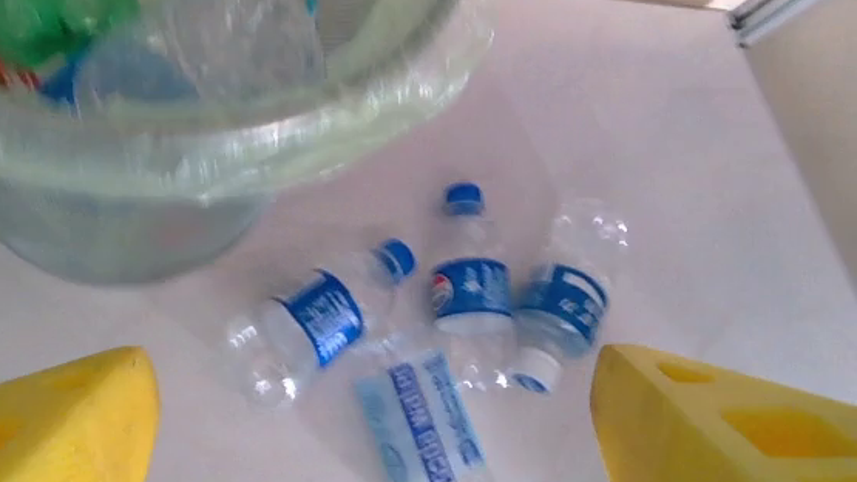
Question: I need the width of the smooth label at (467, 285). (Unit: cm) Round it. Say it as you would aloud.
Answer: four centimetres

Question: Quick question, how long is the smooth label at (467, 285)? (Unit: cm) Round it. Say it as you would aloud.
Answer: six centimetres

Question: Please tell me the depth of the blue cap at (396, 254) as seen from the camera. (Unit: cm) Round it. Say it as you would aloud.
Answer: forty-five centimetres

